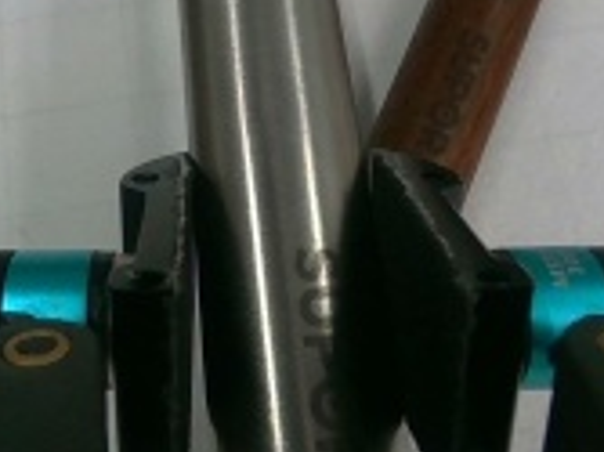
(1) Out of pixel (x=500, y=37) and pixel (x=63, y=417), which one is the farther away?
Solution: pixel (x=500, y=37)
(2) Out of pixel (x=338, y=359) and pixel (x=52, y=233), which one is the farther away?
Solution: pixel (x=52, y=233)
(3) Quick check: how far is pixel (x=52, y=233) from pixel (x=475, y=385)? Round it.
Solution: 3 inches
